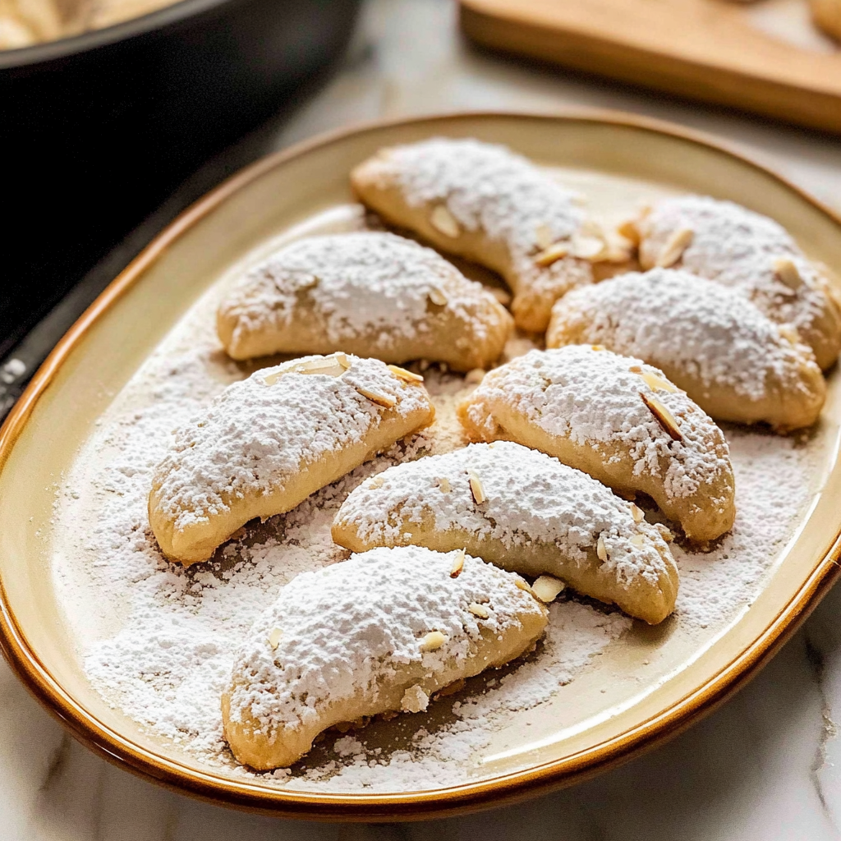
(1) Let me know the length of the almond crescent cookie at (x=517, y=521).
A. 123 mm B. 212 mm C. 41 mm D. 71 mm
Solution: D
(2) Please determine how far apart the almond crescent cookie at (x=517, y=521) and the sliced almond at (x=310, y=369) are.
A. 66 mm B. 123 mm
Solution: A
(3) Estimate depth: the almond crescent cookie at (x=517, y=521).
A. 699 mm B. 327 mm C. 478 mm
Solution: B
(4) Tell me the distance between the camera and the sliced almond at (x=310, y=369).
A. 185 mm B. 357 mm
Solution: B
